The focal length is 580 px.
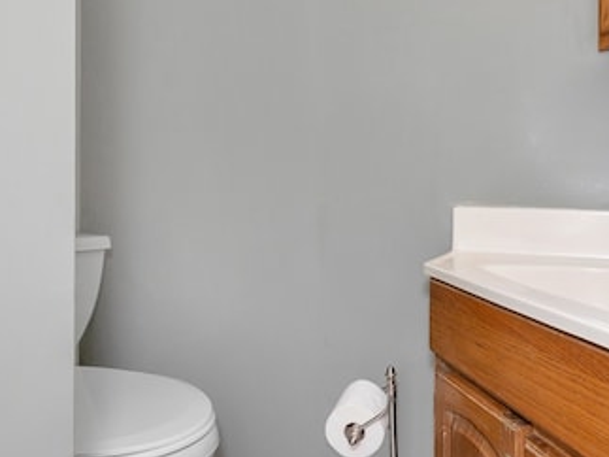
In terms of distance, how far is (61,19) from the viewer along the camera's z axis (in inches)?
25.4

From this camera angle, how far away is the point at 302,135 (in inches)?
55.9

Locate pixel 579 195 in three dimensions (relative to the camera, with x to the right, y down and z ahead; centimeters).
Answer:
(57, -7, 113)

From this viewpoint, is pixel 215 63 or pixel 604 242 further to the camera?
pixel 215 63

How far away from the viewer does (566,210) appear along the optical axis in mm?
1102

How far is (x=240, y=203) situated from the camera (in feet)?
4.99

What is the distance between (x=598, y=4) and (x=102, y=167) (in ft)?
4.43

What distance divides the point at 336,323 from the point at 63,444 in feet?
2.64

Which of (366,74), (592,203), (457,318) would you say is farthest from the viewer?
(366,74)

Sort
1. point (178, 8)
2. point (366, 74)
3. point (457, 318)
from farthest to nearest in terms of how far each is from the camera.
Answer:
1. point (178, 8)
2. point (366, 74)
3. point (457, 318)

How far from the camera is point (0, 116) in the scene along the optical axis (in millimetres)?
597

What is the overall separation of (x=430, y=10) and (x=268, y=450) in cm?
115

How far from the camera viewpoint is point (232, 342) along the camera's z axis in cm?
157

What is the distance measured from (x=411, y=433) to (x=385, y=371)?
14 centimetres

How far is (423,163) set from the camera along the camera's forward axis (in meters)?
1.28

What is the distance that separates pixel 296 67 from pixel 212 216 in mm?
451

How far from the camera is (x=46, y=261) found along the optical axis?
649 mm

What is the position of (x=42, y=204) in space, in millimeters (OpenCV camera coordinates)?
(-265, -28, 639)

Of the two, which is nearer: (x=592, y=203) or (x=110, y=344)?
(x=592, y=203)

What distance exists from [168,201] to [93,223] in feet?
0.86

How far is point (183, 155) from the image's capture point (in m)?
1.59

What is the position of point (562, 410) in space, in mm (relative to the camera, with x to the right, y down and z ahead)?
(300, 209, 654)

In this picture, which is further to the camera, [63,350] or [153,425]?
[153,425]
